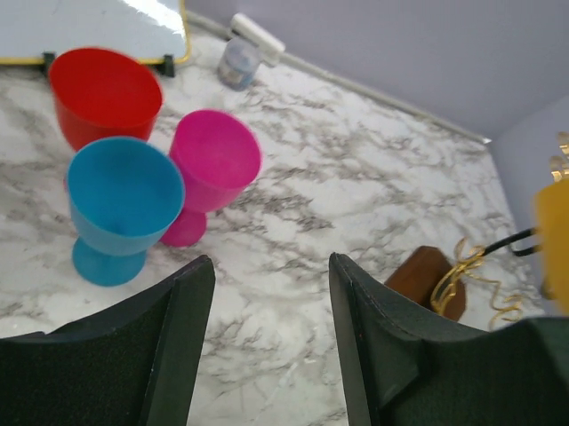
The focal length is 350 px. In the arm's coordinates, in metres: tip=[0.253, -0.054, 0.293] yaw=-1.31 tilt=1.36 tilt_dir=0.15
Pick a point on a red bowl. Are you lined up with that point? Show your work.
Red bowl: pixel (108, 95)
Going straight down, the gripper lands at: (155, 339)
Gap right in the image ≈ -0.095 m
Gap up in the image ≈ 0.189 m
Image right, in the arm's axes = (cos(yaw), sin(yaw)) = (cos(-1.31), sin(-1.31)) = (0.258, -0.966)
Image up, in the arm's axes = (-sin(yaw), cos(yaw)) = (0.966, 0.258)
Move = gap right × image right + gap up × image up = -0.095 × (0.258, -0.966) + 0.189 × (0.966, 0.258) = (0.158, 0.141) m
New position = tip + move = (0.253, -0.054) + (0.158, 0.141) = (0.411, 0.087) m
Length of the move = √(0.158² + 0.141²) = 0.212 m
Lined up (within 0.02 m)? 0.212 ≥ 0.02, so no
